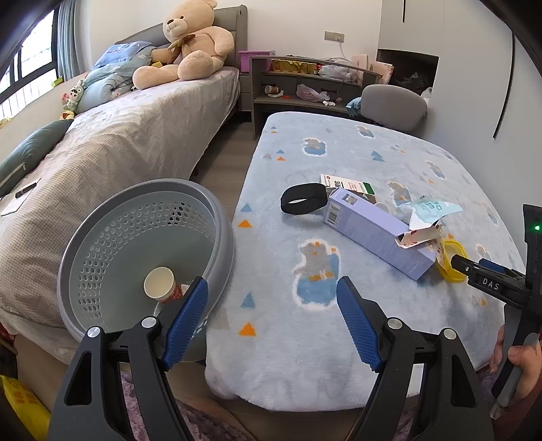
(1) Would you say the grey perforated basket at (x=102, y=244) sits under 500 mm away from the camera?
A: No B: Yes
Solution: B
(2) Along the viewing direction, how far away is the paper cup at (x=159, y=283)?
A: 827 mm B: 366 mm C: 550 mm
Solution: B
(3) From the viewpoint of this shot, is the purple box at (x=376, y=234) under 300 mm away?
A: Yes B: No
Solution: A
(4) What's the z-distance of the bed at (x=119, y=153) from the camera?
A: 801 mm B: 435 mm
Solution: B
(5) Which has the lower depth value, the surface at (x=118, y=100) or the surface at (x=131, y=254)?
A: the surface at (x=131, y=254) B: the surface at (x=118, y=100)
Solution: A
